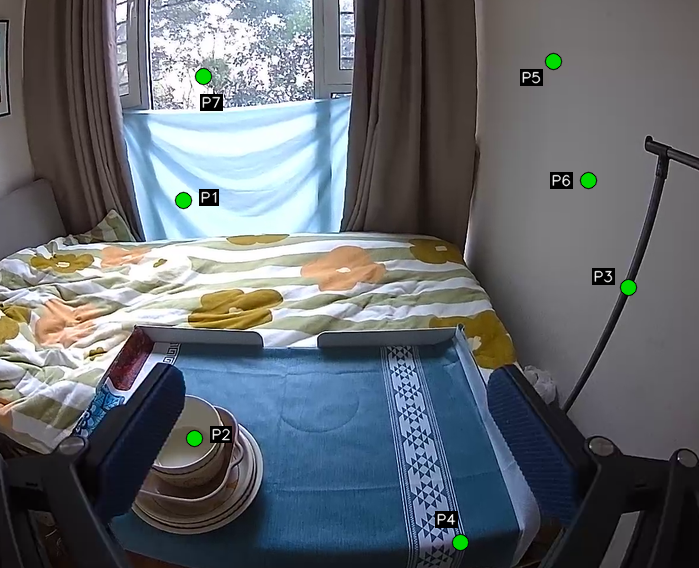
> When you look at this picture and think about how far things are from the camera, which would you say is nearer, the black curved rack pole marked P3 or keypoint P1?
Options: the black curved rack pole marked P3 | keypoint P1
the black curved rack pole marked P3
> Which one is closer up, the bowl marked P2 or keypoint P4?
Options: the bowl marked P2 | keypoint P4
keypoint P4
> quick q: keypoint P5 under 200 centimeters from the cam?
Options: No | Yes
Yes
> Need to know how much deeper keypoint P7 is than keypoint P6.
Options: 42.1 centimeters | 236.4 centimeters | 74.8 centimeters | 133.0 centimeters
74.8 centimeters
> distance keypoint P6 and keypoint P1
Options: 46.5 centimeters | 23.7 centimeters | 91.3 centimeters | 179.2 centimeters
179.2 centimeters
